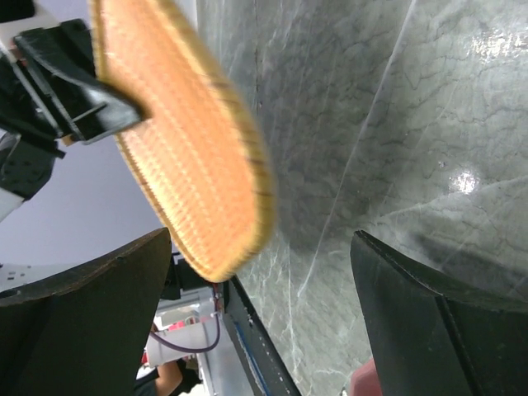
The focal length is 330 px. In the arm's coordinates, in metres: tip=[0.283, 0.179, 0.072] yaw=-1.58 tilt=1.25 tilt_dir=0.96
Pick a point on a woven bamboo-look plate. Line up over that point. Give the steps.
Woven bamboo-look plate: pixel (196, 160)
Where the gripper would land: (270, 234)
Error right in the picture ~ -0.086 m
Error up in the picture ~ 0.020 m
Picture right, in the arm's axes = (cos(yaw), sin(yaw)) = (cos(-1.58), sin(-1.58)) = (-0.009, -1.000)
Picture up, in the arm's axes = (-sin(yaw), cos(yaw)) = (1.000, -0.009)
Move = error right * picture right + error up * picture up = -0.086 * (-0.009, -1.000) + 0.020 * (1.000, -0.009) = (0.021, 0.086) m
New position = tip + move = (0.283, 0.179) + (0.021, 0.086) = (0.304, 0.265) m
Length of the move = sqrt(0.021**2 + 0.086**2) = 0.089 m
Lined up before moving (within 0.02 m)? 0.089 >= 0.02, so no
